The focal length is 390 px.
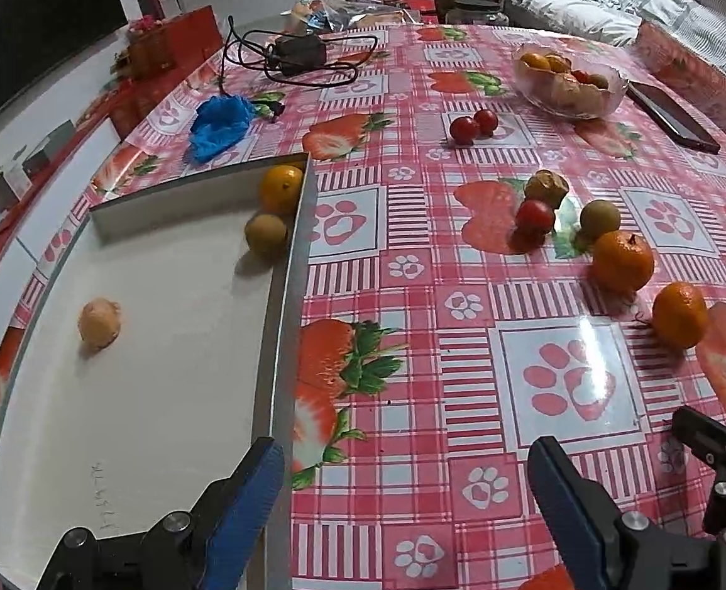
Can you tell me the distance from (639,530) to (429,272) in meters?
0.17

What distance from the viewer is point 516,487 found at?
0.14 metres

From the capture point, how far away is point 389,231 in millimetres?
237

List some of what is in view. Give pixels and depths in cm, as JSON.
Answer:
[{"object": "blue cloth", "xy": [220, 121], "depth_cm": 37.2}, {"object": "pale fruit", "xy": [99, 322], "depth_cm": 20.3}, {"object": "brown fruit", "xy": [266, 231], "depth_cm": 22.1}, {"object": "white tray", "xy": [162, 390], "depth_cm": 18.8}]

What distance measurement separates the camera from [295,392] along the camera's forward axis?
0.18 metres

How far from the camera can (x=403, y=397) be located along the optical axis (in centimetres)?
17.0

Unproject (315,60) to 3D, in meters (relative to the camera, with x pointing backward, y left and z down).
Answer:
(-0.467, 0.073, -0.329)

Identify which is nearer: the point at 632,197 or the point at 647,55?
the point at 632,197

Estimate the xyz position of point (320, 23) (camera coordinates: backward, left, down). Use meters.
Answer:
(-0.856, 0.134, -0.738)

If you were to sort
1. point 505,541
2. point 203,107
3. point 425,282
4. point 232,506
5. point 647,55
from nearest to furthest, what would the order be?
point 232,506 < point 505,541 < point 425,282 < point 203,107 < point 647,55

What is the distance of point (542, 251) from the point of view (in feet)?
0.70

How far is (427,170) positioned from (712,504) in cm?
26.7

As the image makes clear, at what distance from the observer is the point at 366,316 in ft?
0.66

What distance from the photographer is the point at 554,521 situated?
0.08 m

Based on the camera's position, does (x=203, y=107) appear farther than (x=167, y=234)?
Yes

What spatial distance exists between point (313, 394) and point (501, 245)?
137mm

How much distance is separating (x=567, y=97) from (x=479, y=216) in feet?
0.62

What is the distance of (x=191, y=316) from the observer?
217 millimetres
